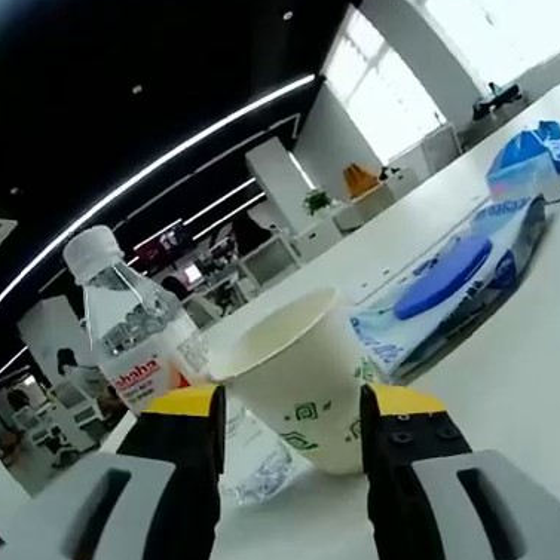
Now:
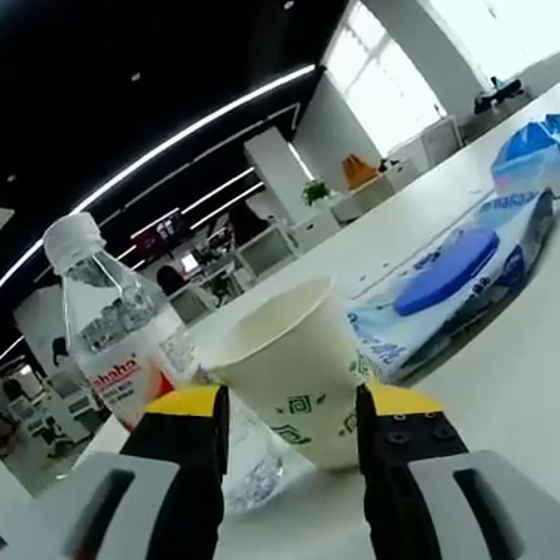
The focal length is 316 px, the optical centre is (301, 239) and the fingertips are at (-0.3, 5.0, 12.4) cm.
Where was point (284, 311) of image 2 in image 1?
[290, 321]
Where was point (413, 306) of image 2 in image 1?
[412, 310]
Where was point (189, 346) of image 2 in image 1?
[203, 349]
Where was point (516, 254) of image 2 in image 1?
[507, 258]
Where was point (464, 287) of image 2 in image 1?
[458, 290]
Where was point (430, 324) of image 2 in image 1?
[426, 326]
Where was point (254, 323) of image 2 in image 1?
[261, 333]
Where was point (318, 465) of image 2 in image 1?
[324, 470]
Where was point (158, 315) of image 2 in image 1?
[174, 320]
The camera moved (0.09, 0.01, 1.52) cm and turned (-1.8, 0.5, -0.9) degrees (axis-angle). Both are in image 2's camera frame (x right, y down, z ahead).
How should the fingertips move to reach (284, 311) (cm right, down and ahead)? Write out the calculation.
Match in image 1: (290, 321)
Lens distortion: small
Without the rotation = (290, 321) rotated by (1.8, -0.5, 0.9) degrees = (286, 310)
Parallax in x = 286 - 284 = 2 px, too small to triangulate
Estimated depth ≈ 15.2 cm
Right of the camera = (x - centre x) · depth / focal length = (284 - 301) · 15.2 / 316 = -0.8 cm
Down from the camera = (y - centre y) · depth / focal length = (311 - 239) · 15.2 / 316 = 3.5 cm
From the fingertips = (right, down, depth) - fingertips = (-0.8, 3.5, 15.2) - (-0.3, 5.0, 12.4) = (-0.5, -1.5, 2.8) cm
Would the fingertips close on that exact spot? no
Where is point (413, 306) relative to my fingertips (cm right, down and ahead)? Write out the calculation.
Match in image 1: (412, 310)
Lens distortion: small
Without the rotation = (412, 310) rotated by (1.8, -0.5, 0.9) degrees = (407, 301)
Parallax in x = 407 - 413 = -6 px, too small to triangulate
Estimated depth ≈ 21.6 cm
Right of the camera ≈ 8.2 cm
Down from the camera ≈ 4.9 cm
From the fingertips = (right, down, depth) - fingertips = (8.2, 4.9, 21.6) - (-0.3, 5.0, 12.4) = (8.5, -0.1, 9.2) cm
Would the fingertips close on that exact spot? no
